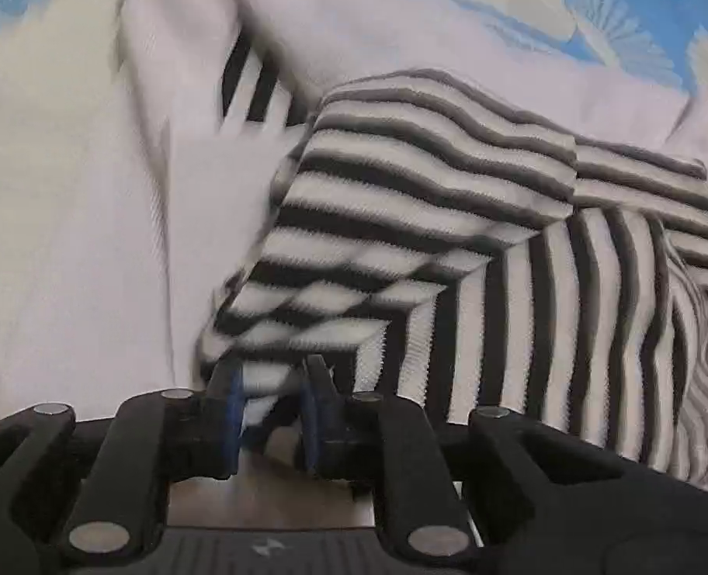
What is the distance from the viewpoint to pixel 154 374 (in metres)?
0.158

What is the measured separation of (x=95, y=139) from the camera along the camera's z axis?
17.5cm

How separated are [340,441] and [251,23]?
0.575 ft

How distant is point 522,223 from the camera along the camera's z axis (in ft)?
0.637

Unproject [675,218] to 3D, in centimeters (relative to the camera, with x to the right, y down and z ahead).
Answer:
(14.4, -2.7, 22.8)

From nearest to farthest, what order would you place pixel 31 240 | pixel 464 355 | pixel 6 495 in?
pixel 6 495, pixel 31 240, pixel 464 355

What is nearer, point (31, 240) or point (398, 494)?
point (398, 494)

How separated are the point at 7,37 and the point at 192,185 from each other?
96mm

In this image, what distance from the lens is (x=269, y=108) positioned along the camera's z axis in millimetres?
201

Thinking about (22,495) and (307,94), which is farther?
(307,94)

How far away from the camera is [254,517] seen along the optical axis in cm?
14.8

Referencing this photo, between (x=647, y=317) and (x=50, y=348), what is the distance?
0.207 metres

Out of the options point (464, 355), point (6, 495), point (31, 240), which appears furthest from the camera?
point (464, 355)

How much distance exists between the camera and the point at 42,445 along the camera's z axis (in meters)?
0.077

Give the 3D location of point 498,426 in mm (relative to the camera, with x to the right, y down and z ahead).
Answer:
(25, 24, 96)

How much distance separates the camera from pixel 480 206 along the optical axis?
186 millimetres

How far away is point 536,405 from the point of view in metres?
0.190

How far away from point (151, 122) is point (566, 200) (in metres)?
0.150

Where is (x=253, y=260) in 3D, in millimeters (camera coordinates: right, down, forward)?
(-31, -8, 178)

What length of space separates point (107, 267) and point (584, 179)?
6.91 inches

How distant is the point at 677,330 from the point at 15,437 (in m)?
0.224

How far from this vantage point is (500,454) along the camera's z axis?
85 millimetres

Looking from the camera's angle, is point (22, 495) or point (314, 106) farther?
point (314, 106)
